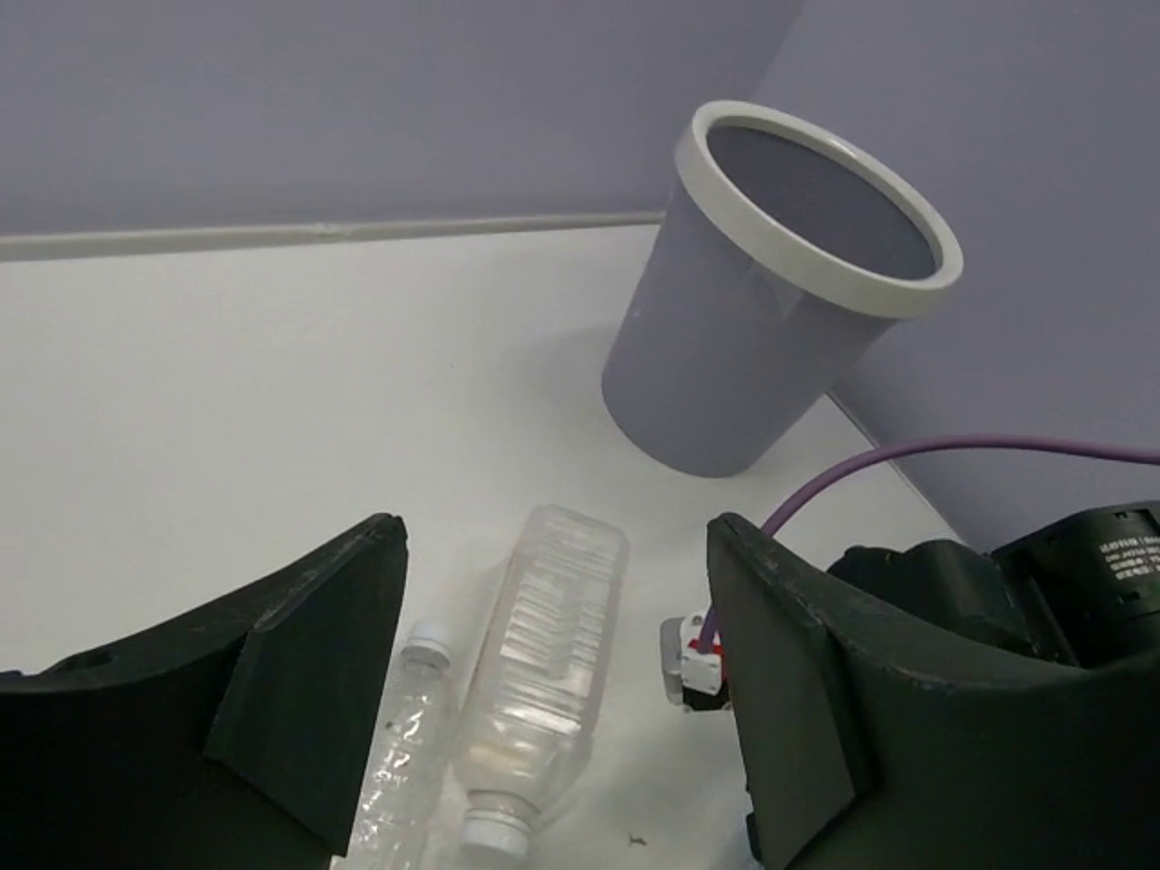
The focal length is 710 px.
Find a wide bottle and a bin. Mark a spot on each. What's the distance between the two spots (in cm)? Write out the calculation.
Wide bottle: pixel (544, 671), depth ≈ 43.7 cm
Bin: pixel (725, 363), depth ≈ 59.5 cm
Offset across the image ≈ 25.2 cm
Depth offset = 59.5 - 43.7 = 15.8 cm
Total distance = √(offset across the image² + depth offset²) = √(25.2² + 15.8²) = 29.7 cm
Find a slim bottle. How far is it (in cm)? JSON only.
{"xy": [408, 762], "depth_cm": 44.3}
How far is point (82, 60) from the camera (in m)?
0.522
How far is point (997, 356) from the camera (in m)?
0.767
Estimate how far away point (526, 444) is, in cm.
65.1
